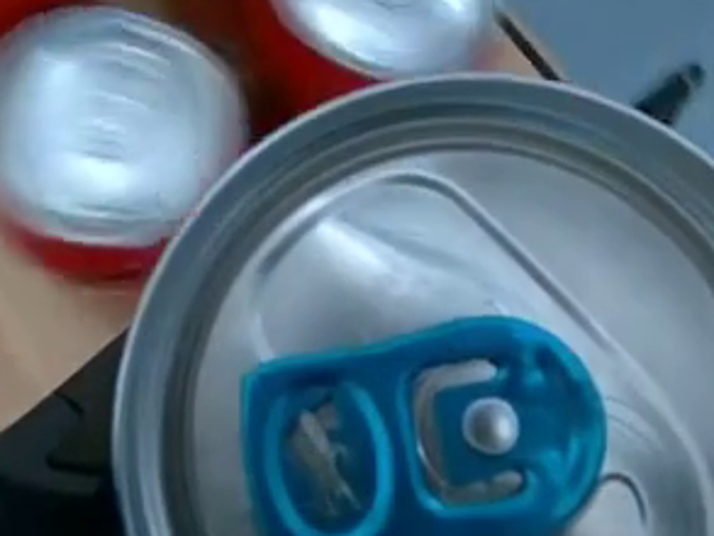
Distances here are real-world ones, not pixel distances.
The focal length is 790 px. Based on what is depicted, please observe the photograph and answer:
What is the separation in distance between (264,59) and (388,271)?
13.7cm

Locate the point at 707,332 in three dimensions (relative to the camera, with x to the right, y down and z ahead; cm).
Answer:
(3.4, 0.6, 7.9)

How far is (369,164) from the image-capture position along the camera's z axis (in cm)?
8.4

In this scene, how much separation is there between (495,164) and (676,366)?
2.8cm

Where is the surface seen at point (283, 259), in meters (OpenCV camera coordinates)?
(-0.008, -0.001, 0.080)

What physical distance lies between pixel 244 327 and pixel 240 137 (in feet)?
0.37

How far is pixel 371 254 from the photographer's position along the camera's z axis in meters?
0.08

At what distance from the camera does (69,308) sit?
0.32 metres

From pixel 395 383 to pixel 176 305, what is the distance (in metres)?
0.02

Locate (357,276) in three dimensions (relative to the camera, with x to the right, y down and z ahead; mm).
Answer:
(0, 1, 79)

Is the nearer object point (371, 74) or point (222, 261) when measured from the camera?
point (222, 261)

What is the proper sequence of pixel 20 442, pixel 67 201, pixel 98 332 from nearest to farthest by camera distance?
pixel 20 442 < pixel 67 201 < pixel 98 332

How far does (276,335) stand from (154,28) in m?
0.13

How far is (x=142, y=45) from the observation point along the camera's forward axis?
18.2 cm

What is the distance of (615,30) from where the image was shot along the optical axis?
1347mm

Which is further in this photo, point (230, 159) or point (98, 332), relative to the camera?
point (98, 332)

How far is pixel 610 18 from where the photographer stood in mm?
1350

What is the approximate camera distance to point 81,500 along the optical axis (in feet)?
0.21

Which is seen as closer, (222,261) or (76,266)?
(222,261)

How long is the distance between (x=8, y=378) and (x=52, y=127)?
0.17 metres

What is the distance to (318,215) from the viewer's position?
0.269 ft

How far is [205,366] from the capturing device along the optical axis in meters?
0.08

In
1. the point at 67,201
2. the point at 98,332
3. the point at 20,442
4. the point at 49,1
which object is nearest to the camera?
the point at 20,442
